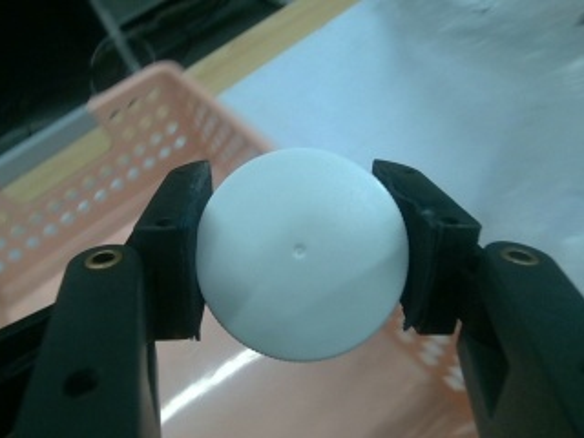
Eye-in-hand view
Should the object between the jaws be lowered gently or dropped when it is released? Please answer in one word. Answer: Gently
Tell me whether point x=236, y=238 is closer to the camera than point x=221, y=154. (Y/N) Answer: Y.
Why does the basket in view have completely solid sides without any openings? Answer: The basket's sides are not solid, as they are perforated with many small holes.
So how far is the spot at pixel x=302, y=254 from point x=221, y=154? Answer: 21 cm.
what is distance of point x=559, y=83 to the camera Answer: 31 cm.
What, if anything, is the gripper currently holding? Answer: The gripper is holding a smooth, round white object that resembles a cap or lid.
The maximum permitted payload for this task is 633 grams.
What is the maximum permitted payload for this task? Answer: The maximum permitted payload is 633 grams.
For this photo, is the spot at pixel x=302, y=254 or point x=125, y=229 closer to the camera? Answer: The spot at pixel x=302, y=254.
